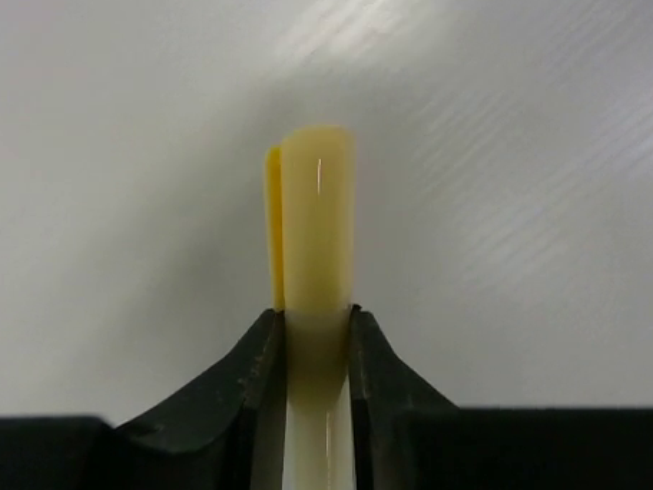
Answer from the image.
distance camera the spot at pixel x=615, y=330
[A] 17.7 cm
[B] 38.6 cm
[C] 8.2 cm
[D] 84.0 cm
A
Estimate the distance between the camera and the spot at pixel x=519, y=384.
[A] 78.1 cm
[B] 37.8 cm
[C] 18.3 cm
C
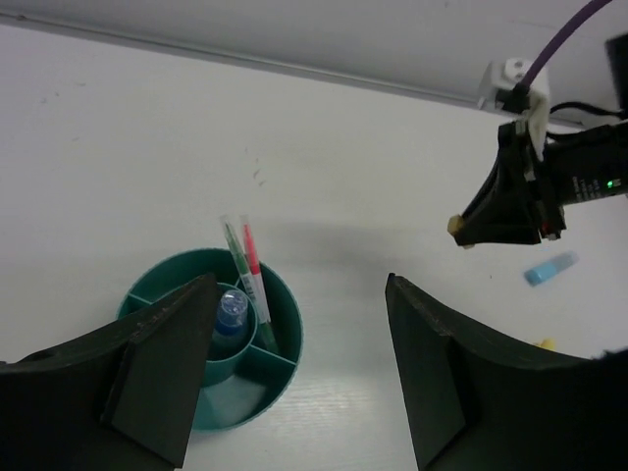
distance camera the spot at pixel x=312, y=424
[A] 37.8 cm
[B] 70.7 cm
A
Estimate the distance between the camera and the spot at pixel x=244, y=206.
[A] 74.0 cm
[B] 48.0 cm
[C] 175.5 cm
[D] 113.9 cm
B
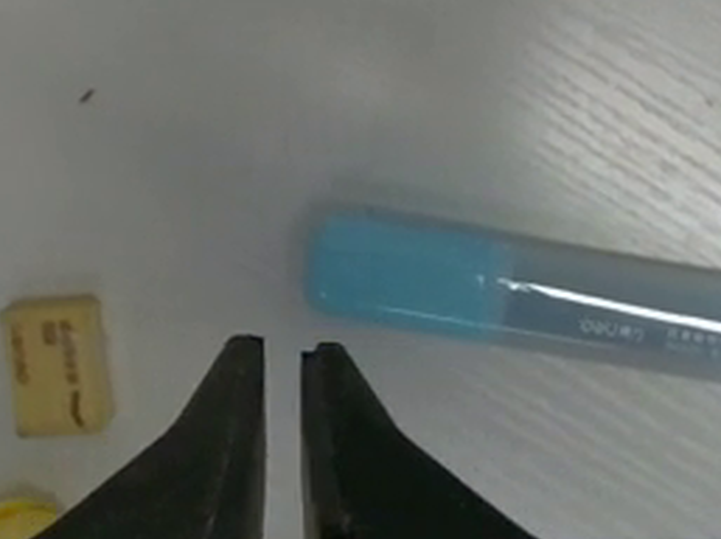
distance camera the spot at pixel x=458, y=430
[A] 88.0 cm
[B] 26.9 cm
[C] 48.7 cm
B
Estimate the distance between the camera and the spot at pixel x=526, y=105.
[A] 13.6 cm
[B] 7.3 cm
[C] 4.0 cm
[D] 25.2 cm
D
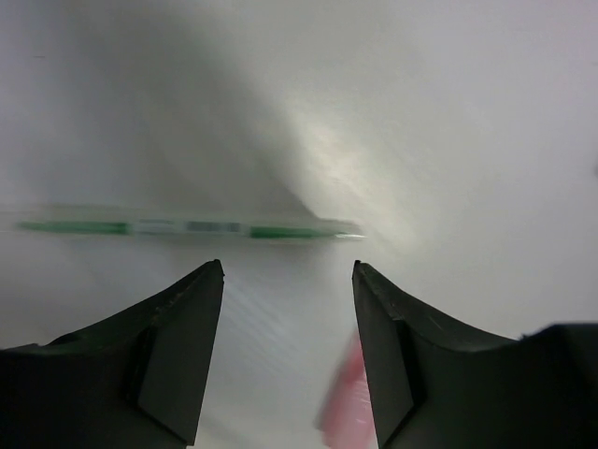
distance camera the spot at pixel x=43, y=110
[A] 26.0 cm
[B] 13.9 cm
B
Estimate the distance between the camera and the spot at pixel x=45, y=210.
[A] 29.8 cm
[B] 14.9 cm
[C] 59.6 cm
B
